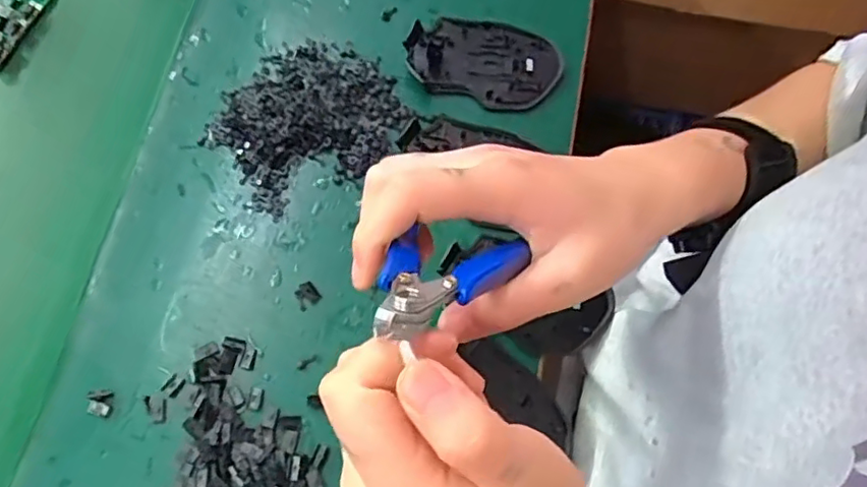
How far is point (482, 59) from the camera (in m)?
0.454
